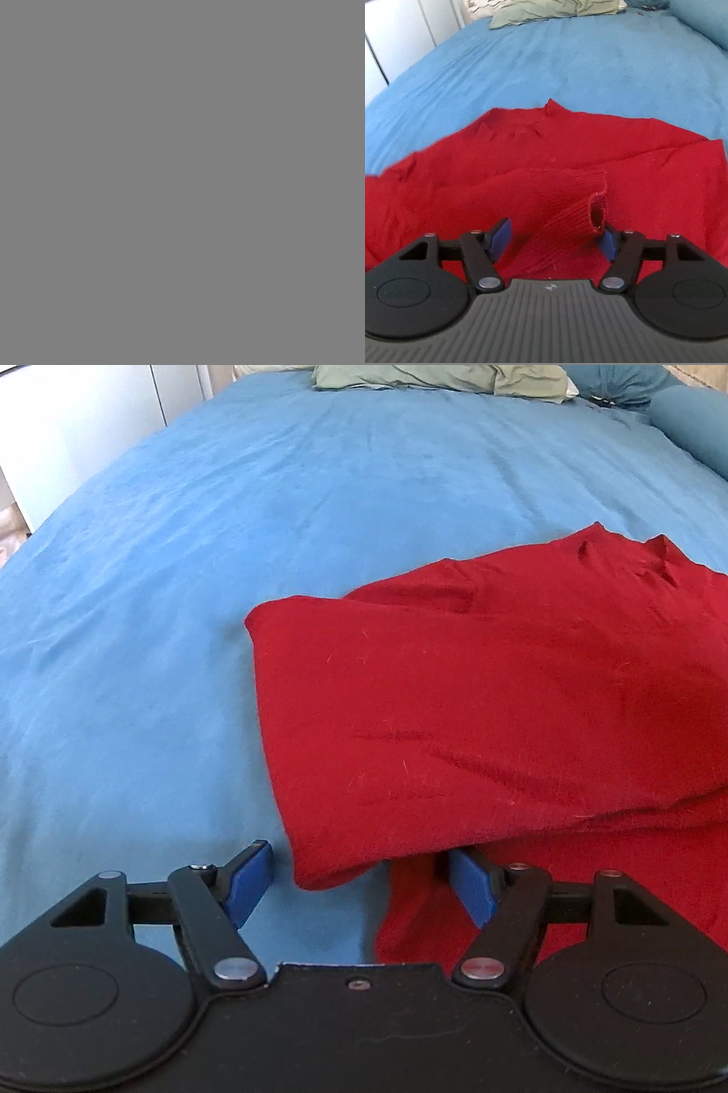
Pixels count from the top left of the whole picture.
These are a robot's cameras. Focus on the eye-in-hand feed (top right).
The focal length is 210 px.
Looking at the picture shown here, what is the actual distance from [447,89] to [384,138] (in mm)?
204

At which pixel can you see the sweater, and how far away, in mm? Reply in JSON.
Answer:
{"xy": [646, 179], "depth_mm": 174}

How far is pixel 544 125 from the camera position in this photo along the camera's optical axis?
268mm

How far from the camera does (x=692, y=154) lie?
19.4 centimetres

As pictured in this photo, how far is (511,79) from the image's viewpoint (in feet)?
1.363

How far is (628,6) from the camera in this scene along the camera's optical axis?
0.760 m

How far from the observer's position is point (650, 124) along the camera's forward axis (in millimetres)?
236

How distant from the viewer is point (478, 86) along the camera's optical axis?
427 millimetres

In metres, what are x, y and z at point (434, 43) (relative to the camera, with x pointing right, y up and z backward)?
(-0.740, 0.887, -1.004)

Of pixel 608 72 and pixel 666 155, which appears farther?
pixel 608 72

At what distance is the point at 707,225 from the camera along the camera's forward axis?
0.150 metres

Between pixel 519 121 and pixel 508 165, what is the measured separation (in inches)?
3.20

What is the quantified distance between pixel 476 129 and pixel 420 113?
246 millimetres

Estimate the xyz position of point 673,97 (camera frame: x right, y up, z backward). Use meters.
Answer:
(0.216, 0.143, -0.289)

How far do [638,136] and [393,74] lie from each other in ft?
3.751

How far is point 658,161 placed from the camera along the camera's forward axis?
7.21 inches

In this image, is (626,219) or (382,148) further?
(382,148)
